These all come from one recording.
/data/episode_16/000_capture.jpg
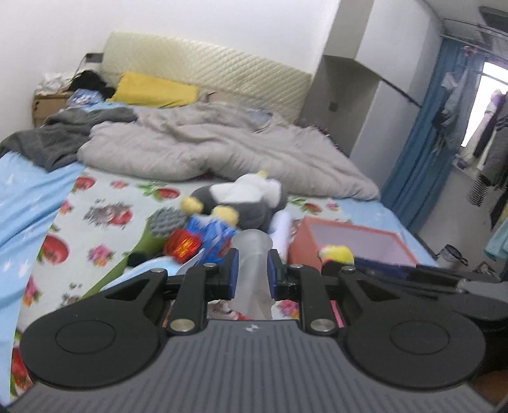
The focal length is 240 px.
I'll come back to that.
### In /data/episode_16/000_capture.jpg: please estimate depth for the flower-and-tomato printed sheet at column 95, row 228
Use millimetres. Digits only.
444

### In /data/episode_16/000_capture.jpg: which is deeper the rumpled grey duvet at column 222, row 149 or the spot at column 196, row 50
spot at column 196, row 50

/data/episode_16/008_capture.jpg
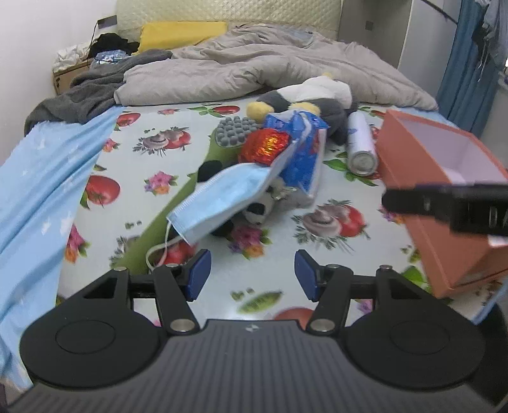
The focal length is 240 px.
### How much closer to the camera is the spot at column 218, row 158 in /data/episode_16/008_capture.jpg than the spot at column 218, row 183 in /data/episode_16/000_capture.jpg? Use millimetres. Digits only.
393

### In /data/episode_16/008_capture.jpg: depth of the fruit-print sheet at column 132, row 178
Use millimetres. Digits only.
378

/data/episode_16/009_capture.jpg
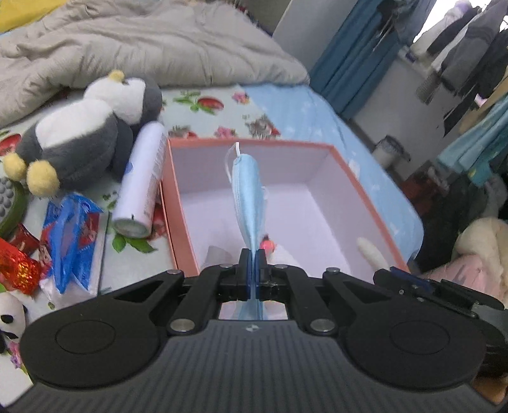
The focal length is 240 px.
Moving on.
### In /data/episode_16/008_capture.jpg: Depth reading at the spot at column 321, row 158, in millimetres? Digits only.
363

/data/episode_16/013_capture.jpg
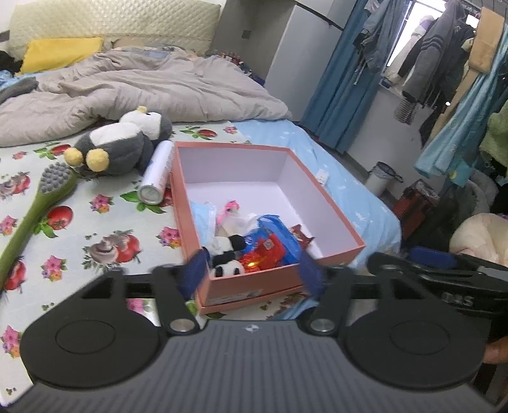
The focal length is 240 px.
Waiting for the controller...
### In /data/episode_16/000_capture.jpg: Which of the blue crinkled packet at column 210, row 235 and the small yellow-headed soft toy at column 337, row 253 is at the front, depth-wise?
small yellow-headed soft toy

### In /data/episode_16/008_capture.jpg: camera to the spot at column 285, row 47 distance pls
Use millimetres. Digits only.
809

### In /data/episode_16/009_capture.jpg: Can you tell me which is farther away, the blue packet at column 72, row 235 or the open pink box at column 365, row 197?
open pink box

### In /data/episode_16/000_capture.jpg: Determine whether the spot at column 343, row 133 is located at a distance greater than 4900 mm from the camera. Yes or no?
no

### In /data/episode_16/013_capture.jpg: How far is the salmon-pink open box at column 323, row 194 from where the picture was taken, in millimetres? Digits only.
518

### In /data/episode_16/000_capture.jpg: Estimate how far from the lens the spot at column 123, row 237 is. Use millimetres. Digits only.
463

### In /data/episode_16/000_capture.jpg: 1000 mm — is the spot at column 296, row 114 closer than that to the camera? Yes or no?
no

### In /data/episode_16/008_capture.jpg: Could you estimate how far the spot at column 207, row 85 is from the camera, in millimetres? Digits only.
595

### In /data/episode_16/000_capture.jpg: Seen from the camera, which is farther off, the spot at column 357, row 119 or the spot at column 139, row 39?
spot at column 357, row 119

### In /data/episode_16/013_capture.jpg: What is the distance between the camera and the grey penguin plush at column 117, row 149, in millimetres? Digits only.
444

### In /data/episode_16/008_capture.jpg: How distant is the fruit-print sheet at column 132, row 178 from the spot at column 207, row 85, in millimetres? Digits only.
363

